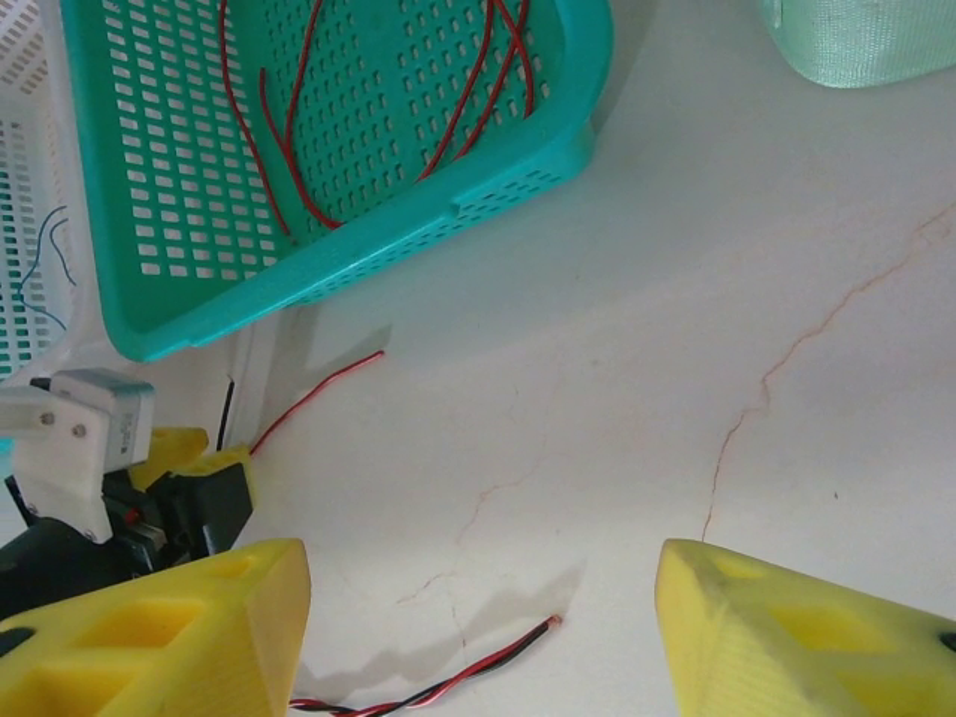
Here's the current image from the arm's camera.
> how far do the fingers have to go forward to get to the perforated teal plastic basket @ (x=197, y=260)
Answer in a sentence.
Counting only the direction the gripper points, the perforated teal plastic basket @ (x=197, y=260) is ahead of the jaw tips by 24.1 cm.
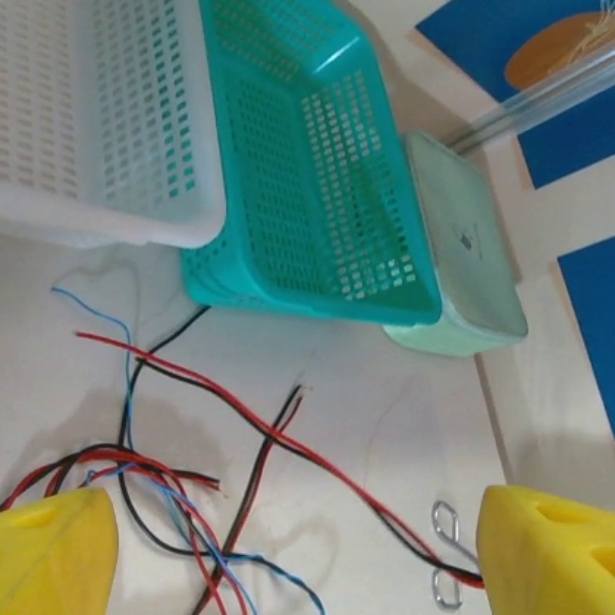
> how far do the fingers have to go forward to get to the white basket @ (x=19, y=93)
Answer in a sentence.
Counting only the direction the gripper points, the white basket @ (x=19, y=93) is ahead of the jaw tips by 35.7 cm.
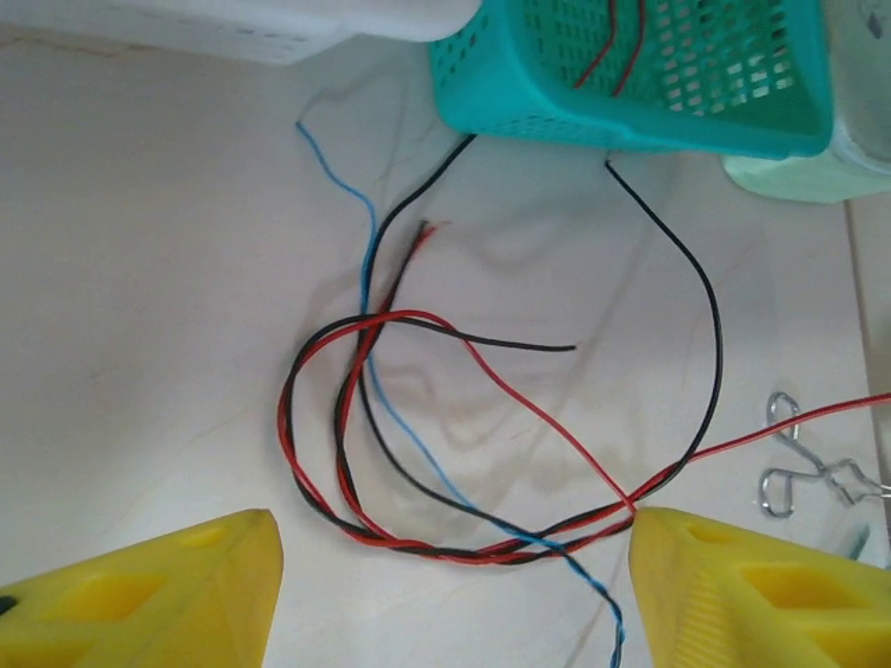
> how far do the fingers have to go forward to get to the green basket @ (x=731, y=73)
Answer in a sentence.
Counting only the direction the gripper points, the green basket @ (x=731, y=73) is ahead of the jaw tips by 33.8 cm.
